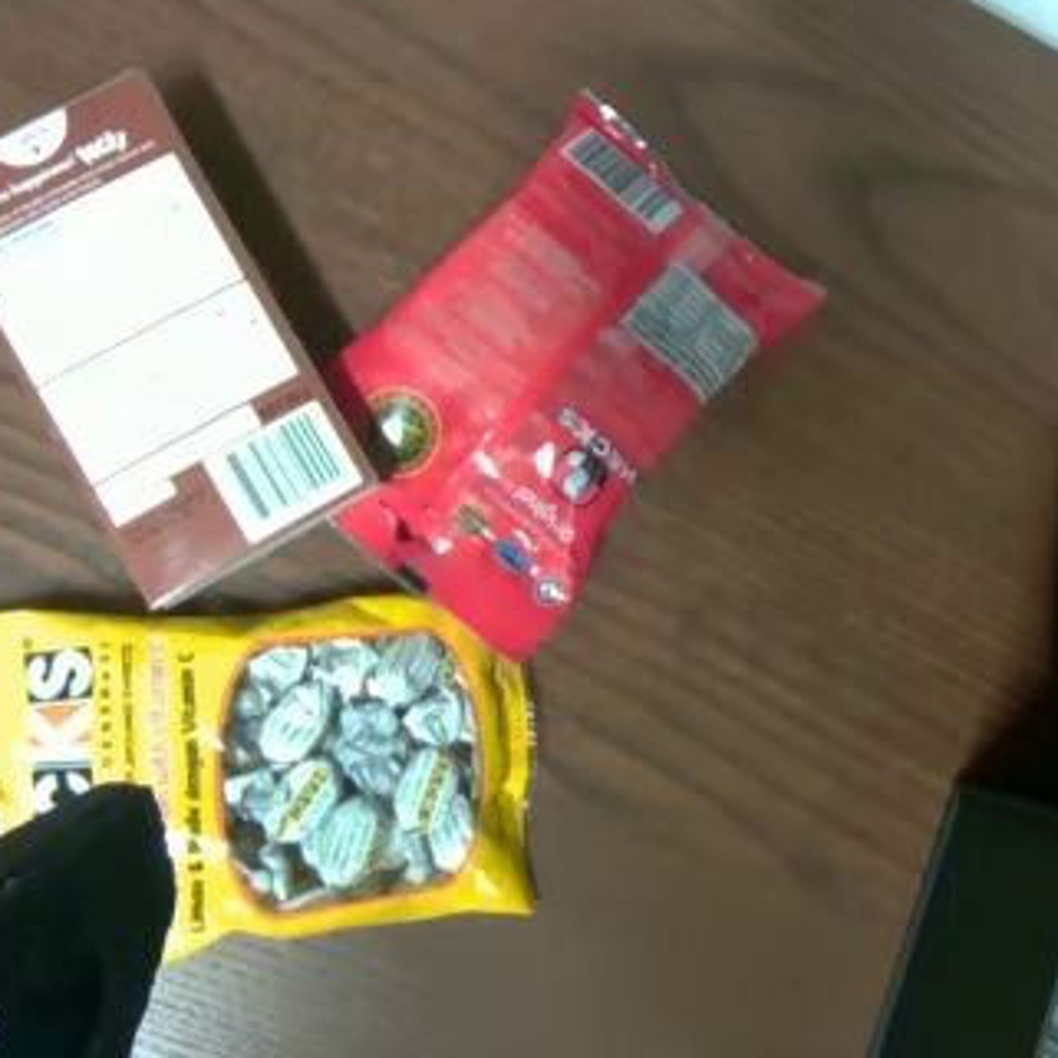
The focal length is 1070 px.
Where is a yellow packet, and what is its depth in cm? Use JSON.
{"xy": [318, 730], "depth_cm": 32.4}
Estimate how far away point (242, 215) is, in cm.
36.0
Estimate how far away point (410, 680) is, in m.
0.333
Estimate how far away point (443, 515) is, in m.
0.347
